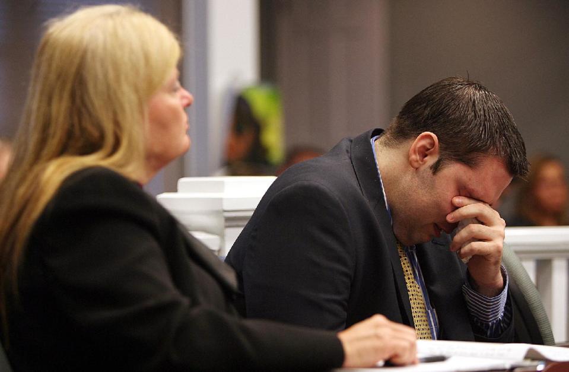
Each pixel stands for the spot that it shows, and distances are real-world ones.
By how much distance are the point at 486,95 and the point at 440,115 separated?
0.37ft

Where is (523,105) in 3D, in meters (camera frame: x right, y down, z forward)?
(1.88, -0.63, 12.12)

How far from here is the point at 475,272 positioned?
3.57m

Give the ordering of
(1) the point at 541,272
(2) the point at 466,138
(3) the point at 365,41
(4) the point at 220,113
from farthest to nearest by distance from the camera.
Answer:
(3) the point at 365,41 > (4) the point at 220,113 > (1) the point at 541,272 > (2) the point at 466,138

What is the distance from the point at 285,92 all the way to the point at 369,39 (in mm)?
727

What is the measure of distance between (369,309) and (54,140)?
3.68 feet

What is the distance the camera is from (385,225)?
130 inches

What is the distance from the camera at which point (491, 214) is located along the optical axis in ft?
11.2

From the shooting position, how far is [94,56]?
7.08 ft

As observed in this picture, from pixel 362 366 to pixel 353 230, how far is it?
0.90 meters

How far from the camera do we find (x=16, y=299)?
6.63 feet

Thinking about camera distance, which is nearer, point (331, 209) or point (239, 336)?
point (239, 336)

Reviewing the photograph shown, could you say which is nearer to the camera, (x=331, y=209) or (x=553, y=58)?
(x=331, y=209)

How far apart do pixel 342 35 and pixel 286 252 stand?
837 centimetres

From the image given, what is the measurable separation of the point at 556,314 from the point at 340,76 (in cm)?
659

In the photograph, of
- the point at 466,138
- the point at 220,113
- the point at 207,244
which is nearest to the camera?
the point at 466,138

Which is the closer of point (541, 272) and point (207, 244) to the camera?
point (207, 244)

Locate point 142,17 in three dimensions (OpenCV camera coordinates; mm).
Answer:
(-213, -254, 2312)

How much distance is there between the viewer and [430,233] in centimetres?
345

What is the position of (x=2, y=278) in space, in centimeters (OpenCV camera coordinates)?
(-38, 13, 209)

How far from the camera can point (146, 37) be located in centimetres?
223

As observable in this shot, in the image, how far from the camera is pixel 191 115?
8383 mm

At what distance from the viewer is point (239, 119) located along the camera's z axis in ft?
27.0
